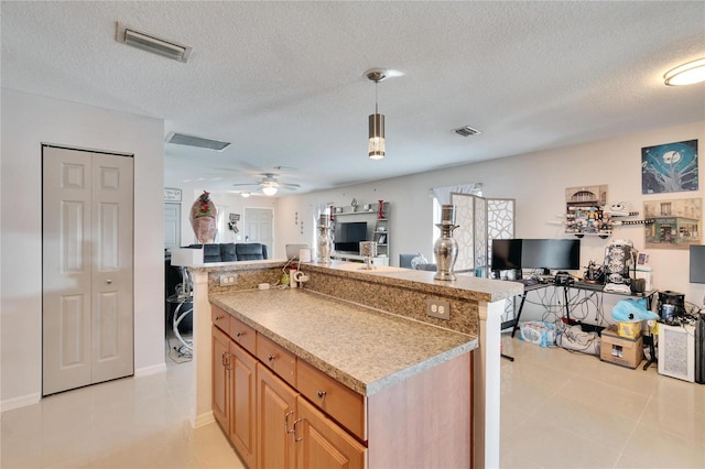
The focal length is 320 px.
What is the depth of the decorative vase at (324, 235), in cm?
252.0
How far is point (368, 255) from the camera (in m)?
2.148
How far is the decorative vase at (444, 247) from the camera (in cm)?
165.2
